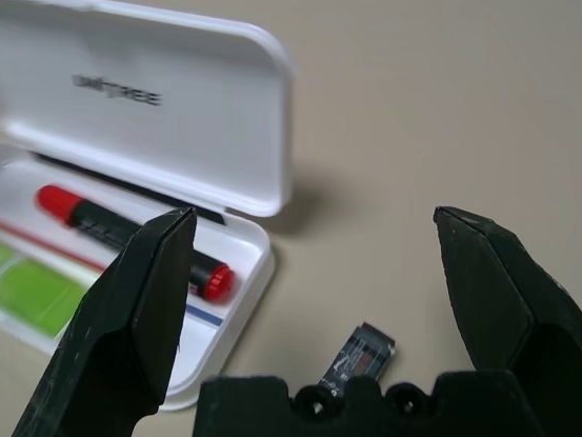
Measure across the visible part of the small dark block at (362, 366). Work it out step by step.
Real span ≈ 1.6 cm
Edges: (340, 351), (378, 377)
Span in pixels = √((378 − 340)² + (377 − 351)²) = 46 px
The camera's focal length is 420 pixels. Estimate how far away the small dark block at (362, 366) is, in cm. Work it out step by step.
Depth = focal length × real span / span in pixels = 420 × 1.6 / 46 = 14.6 cm
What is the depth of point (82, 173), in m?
0.24
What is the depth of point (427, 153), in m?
0.24
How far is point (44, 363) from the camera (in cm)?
17.3
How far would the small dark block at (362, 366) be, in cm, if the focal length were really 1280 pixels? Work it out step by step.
Depth = focal length × real span / span in pixels = 1280 × 1.6 / 46 = 44.5 cm
